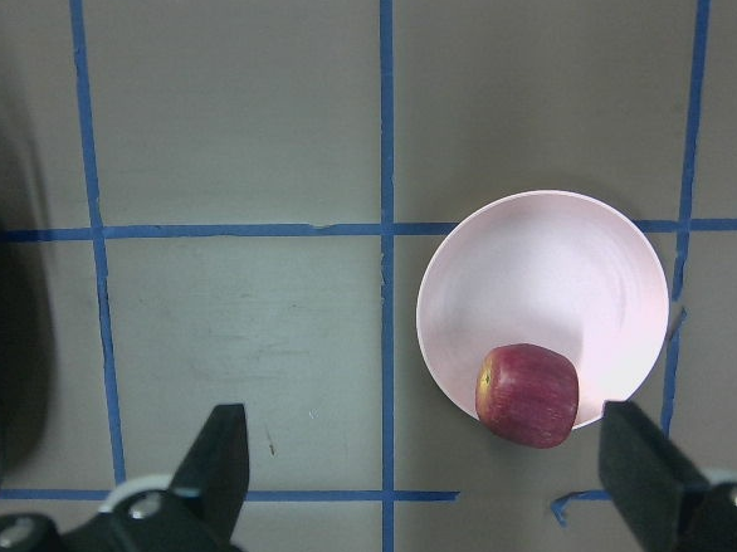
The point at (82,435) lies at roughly 20 inches from the camera.
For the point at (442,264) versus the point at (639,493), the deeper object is the point at (442,264).
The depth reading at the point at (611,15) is 17 inches.
